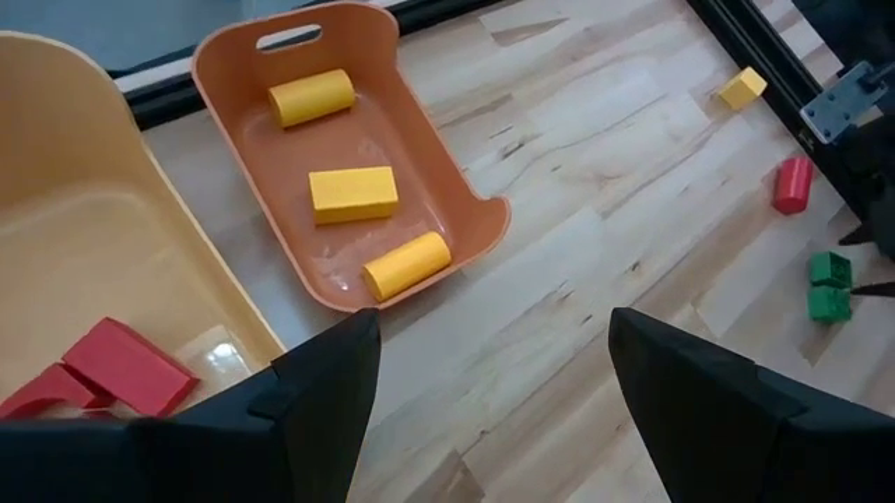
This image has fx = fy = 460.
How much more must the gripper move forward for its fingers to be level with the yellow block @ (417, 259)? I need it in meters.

0.208 m

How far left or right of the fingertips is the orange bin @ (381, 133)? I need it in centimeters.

7.0 cm to the left

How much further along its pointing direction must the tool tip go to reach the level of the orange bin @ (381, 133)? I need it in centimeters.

29.1 cm

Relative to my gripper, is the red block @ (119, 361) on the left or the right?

left

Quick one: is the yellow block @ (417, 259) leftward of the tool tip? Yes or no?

yes

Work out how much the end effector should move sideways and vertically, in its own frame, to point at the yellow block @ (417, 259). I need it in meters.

0.035 m to the left, then 0.058 m down

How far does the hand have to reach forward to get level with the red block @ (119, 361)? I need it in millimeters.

119 mm

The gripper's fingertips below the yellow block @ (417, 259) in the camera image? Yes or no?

yes

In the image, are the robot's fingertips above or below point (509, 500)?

above

